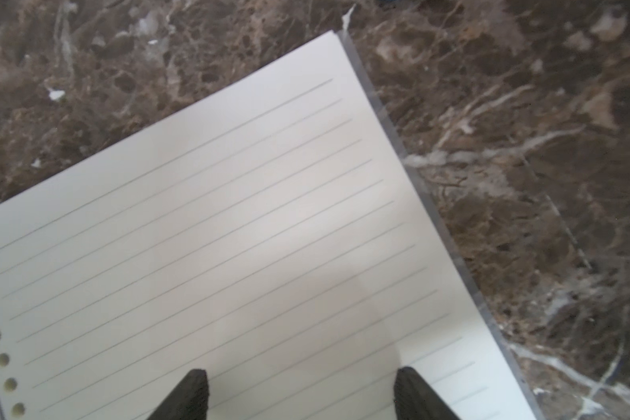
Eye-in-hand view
What is the current distance between the fingertips and the small white notebook, in metres? Roughly is fine.
=> Roughly 0.05 m
